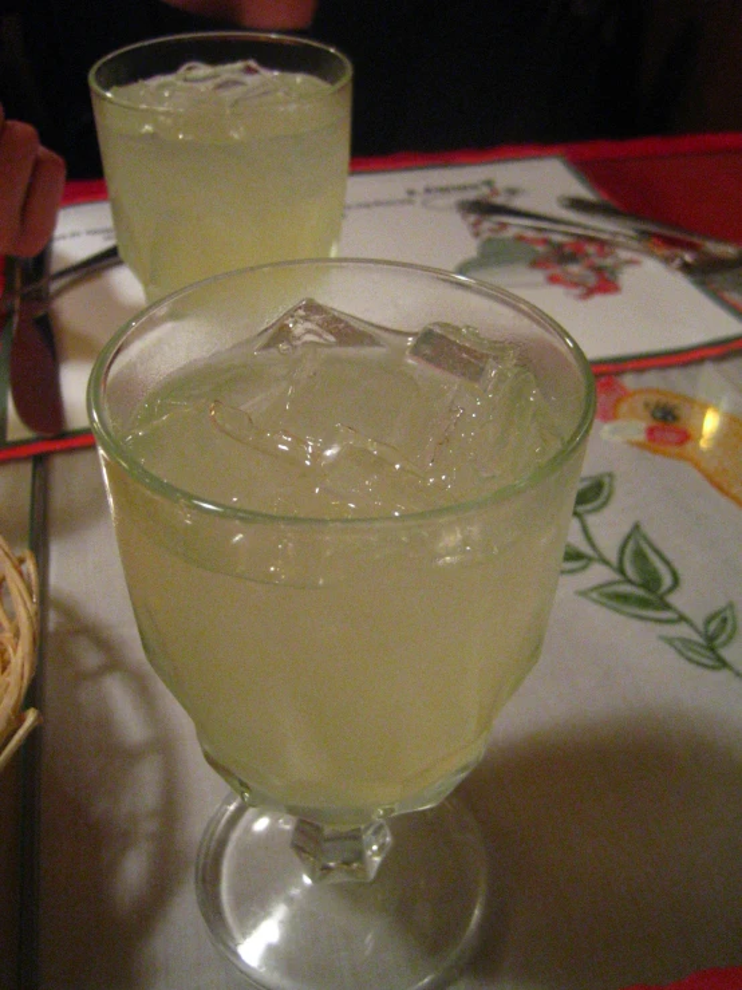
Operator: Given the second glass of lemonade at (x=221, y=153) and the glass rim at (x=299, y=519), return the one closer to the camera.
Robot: the glass rim
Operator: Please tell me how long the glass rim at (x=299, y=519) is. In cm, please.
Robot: around 8.6 centimeters
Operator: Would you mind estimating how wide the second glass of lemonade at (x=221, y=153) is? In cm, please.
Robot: around 7.7 centimeters
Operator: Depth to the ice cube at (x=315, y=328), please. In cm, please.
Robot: around 27.3 centimeters
